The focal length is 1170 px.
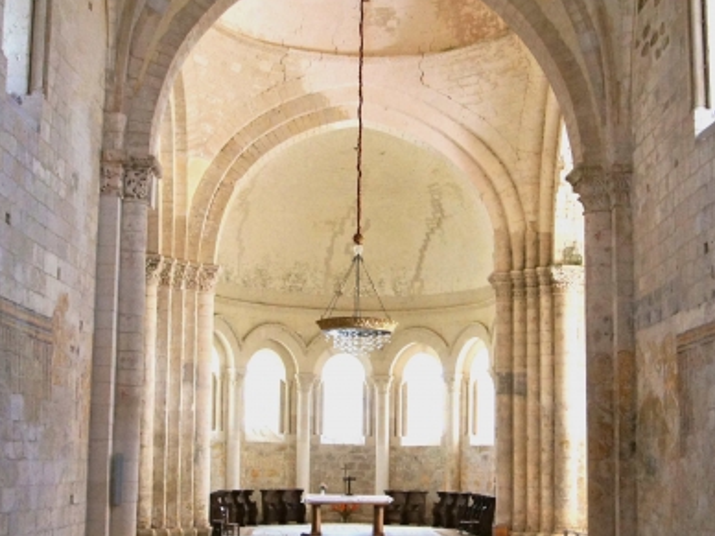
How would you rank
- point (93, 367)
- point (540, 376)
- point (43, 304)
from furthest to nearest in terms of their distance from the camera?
point (540, 376) → point (93, 367) → point (43, 304)

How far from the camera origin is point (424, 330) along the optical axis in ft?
100

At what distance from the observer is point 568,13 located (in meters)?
16.4

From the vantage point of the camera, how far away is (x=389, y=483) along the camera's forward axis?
3067 cm

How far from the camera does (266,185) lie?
2986 centimetres

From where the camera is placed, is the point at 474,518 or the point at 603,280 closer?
the point at 603,280

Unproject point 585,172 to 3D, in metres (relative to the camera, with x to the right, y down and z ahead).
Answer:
(3.12, -1.31, 16.03)

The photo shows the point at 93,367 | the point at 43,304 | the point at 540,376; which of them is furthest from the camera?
the point at 540,376

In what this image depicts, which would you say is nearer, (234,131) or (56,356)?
(56,356)

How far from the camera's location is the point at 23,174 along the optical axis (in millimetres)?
11812

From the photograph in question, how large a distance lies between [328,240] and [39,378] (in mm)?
18375

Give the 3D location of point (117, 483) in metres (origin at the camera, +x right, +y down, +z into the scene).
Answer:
(-3.07, 2.76, 15.00)

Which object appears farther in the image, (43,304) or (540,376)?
(540,376)

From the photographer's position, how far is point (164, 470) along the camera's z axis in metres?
22.9

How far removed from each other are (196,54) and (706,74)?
42.8 feet

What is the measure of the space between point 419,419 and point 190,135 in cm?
1137

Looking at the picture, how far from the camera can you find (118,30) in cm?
1561

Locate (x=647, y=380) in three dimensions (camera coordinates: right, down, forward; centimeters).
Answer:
(361, 140, 1450)

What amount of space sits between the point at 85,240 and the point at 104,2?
3.17 m

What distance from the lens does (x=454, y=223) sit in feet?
98.2

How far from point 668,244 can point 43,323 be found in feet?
23.5

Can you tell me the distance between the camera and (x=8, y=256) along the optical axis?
1137 cm

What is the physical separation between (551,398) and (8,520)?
1339 cm
